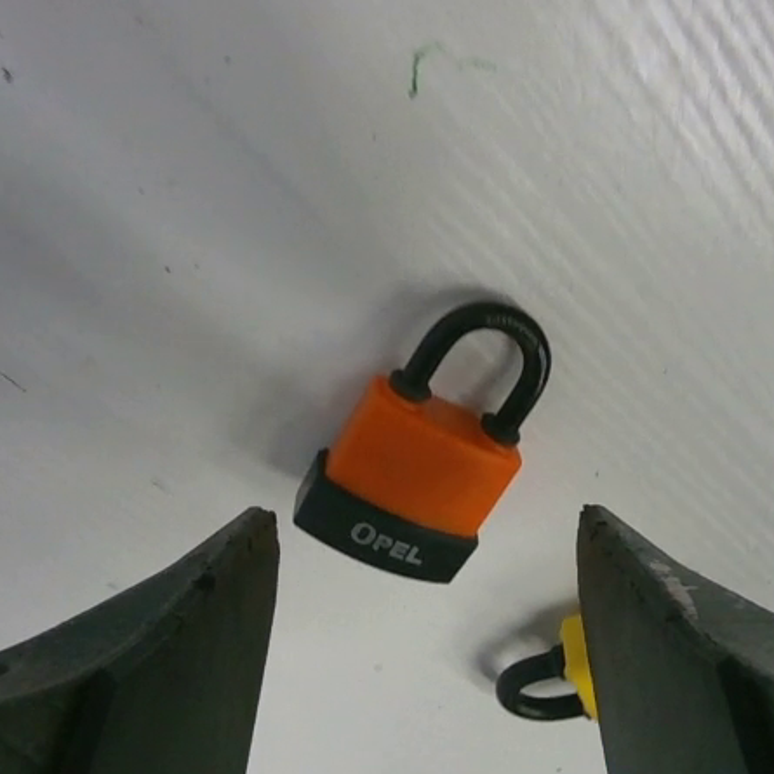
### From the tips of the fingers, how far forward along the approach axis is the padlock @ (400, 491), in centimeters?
2.2

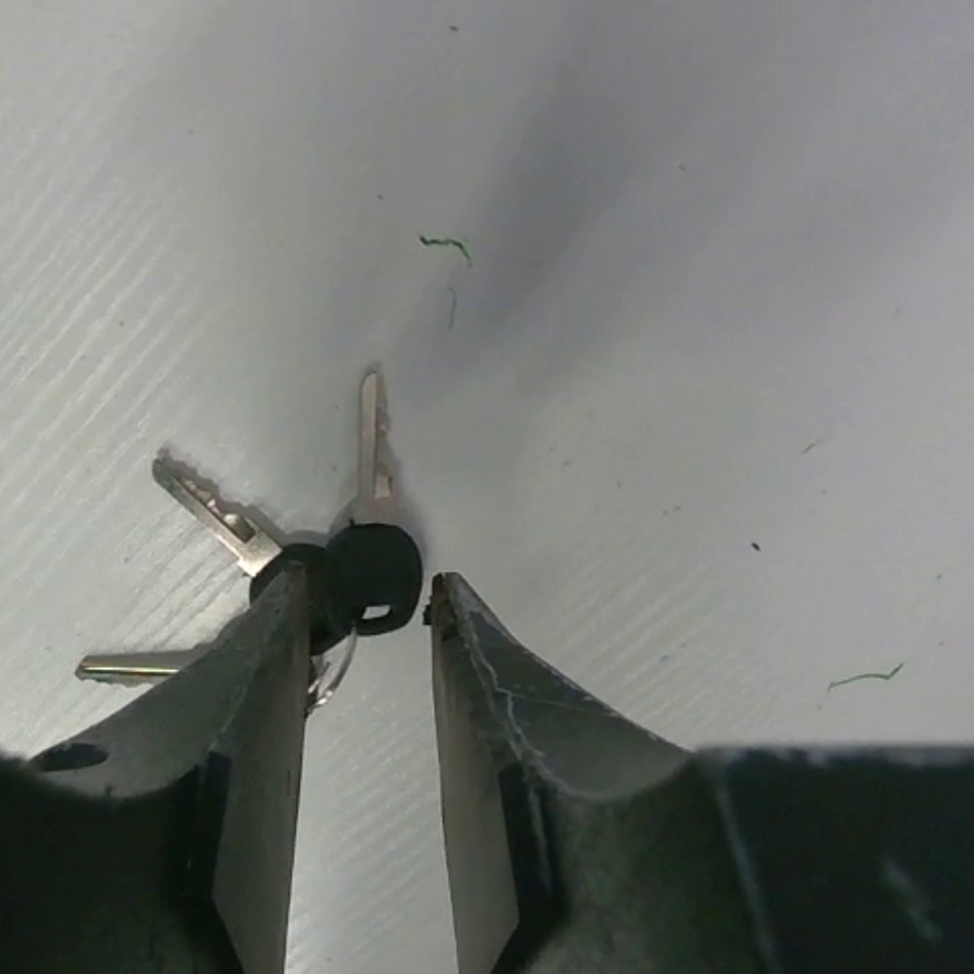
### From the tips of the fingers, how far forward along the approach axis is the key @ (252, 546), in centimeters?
2.8

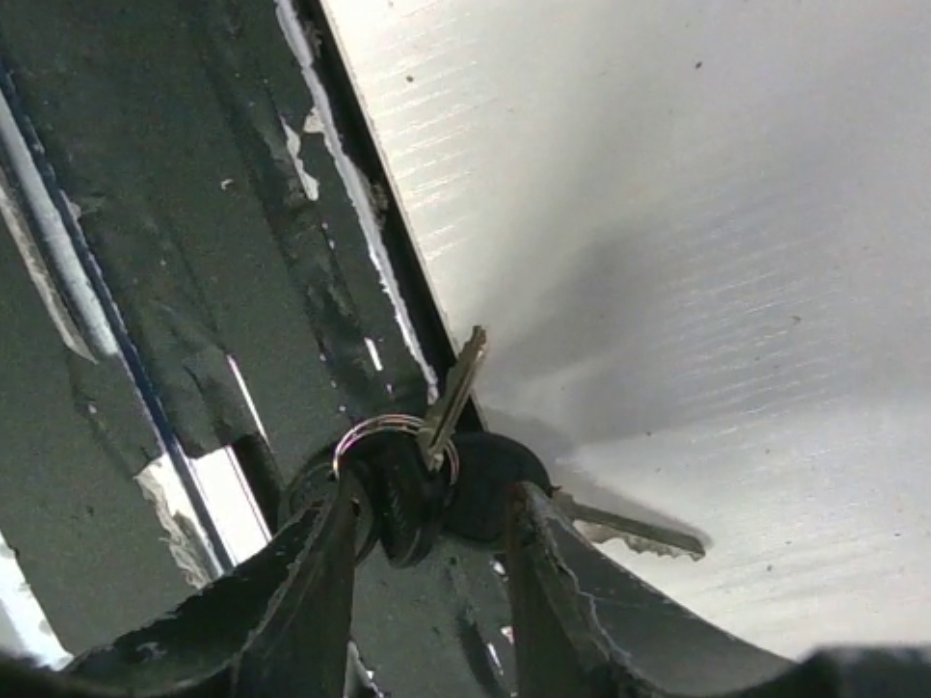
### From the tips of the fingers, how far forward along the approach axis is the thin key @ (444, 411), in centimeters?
1.8

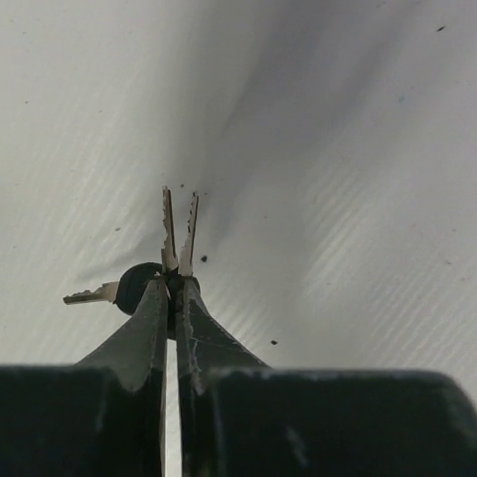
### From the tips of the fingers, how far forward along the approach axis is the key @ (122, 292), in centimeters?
2.5

